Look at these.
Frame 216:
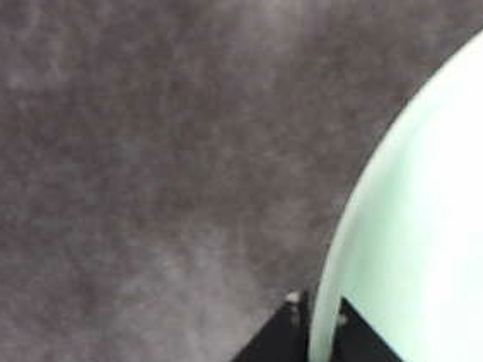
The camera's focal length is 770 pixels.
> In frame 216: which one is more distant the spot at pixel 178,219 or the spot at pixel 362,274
Between the spot at pixel 178,219 and the spot at pixel 362,274, the one lying at greater depth is the spot at pixel 178,219.
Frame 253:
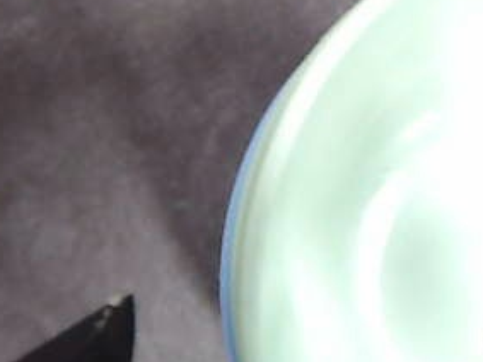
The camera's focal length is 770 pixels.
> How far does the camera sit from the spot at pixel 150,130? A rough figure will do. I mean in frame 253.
The depth of the spot at pixel 150,130 is 0.22 meters.
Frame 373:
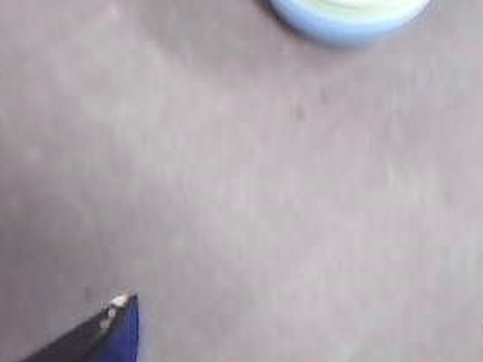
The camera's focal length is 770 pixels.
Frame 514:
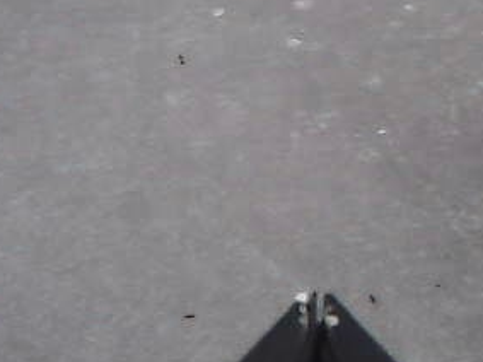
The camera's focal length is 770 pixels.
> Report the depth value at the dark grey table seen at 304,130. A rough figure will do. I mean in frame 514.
Measured from the camera, the dark grey table seen at 304,130 is 0.43 meters away.
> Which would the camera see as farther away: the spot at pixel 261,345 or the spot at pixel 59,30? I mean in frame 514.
Given the spot at pixel 261,345 and the spot at pixel 59,30, the farther one from the lens is the spot at pixel 59,30.
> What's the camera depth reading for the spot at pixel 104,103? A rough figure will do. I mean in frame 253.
The camera is separated from the spot at pixel 104,103 by 0.22 meters.
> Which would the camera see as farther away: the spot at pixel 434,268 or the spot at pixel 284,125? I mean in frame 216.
Out of the spot at pixel 434,268 and the spot at pixel 284,125, the one further from the camera is the spot at pixel 284,125.
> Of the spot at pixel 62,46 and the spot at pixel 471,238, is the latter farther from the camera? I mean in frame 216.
No
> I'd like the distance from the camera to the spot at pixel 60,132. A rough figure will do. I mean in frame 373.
The distance between the lens and the spot at pixel 60,132 is 0.55 meters.
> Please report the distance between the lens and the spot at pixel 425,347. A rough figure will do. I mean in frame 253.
The camera sees the spot at pixel 425,347 at a depth of 0.21 meters.
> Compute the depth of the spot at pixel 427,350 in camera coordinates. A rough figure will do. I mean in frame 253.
The spot at pixel 427,350 lies at roughly 0.21 meters from the camera.
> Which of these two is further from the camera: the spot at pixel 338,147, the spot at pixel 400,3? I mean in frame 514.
Of the spot at pixel 338,147 and the spot at pixel 400,3, the one farther from the camera is the spot at pixel 400,3.
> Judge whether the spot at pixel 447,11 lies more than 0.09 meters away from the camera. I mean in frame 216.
Yes
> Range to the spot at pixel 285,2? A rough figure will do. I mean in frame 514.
In camera coordinates, the spot at pixel 285,2 has a depth of 0.59 meters.
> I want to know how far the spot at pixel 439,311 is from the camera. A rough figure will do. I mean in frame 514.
The distance from the camera to the spot at pixel 439,311 is 0.30 meters.
